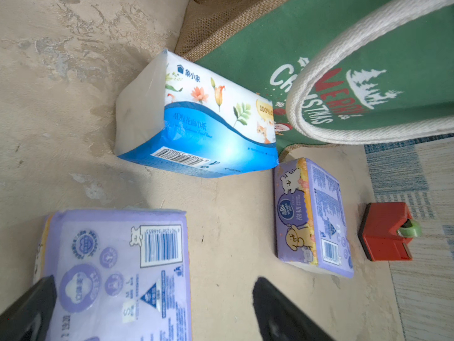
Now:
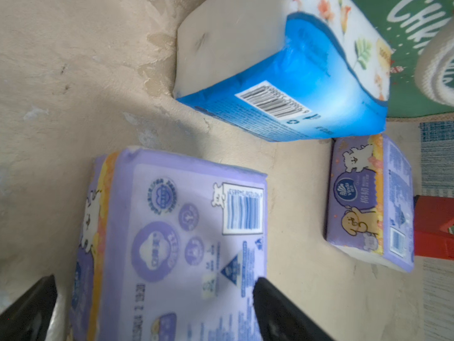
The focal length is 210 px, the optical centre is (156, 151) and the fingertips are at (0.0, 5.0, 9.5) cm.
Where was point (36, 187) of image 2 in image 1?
out of view
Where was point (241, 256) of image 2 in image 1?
[160, 283]
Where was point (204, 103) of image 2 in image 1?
[135, 159]
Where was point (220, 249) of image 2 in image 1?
[139, 280]
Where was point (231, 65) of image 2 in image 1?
[143, 135]
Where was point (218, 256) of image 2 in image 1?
[137, 286]
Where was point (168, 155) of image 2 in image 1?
[91, 210]
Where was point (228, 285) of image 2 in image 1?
[147, 308]
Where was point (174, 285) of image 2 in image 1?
[96, 313]
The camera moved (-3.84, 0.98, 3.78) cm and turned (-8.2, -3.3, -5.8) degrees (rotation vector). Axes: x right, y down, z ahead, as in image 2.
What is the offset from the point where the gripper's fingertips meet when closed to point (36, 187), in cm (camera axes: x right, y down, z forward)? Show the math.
Match in image 1: out of view, so can't triangulate
Depth by eye ≈ 11.1 cm
Right of the camera = (x - centre x) × depth / focal length = (36 - 156) × 11.1 / 210 = -6.3 cm
Down from the camera = (y - centre y) × depth / focal length = (187 - 151) × 11.1 / 210 = 1.9 cm
Offset = (right, down, depth) - fingertips = (-6.3, 1.9, 11.1) - (0.0, 5.0, 9.5) = (-6.3, -3.1, 1.6) cm
Would closing now pinch that exact spot? no
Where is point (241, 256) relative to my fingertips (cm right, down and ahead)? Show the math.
Match in image 1: (160, 283)
Lens distortion: small
Without the rotation = (160, 283) rotated by (8.2, 3.3, 5.8) degrees = (160, 245)
Parallax in x = 160 - 241 = -81 px
Pixels from centre = 160 - 156 = 4 px
Depth = (focal length × move right - pixels from centre × move ahead) / parallax = (210 × (-3.84) - 4 × 3.78) / (-81) = (-806.4 - 15.12) / (-81) = -821.52 / (-81) = 10.1 cm
Right of the camera ≈ 4.1 cm
Down from the camera ≈ 4.7 cm
Offset = (right, down, depth) - fingertips = (4.1, 4.7, 10.1) - (0.0, 5.0, 9.5) = (4.1, -0.3, 0.6) cm
Would closing now pinch that exact spot? maybe
